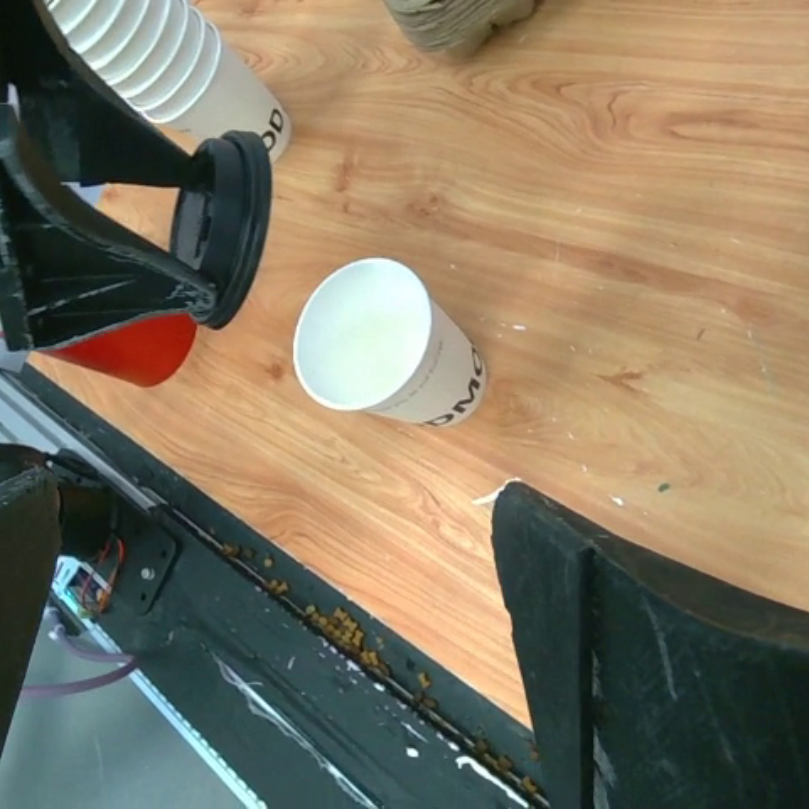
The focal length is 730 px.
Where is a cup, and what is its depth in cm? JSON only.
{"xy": [386, 358], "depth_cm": 39.6}
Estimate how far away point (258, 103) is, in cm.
59.5
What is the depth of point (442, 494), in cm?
47.0
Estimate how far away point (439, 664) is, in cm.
45.4
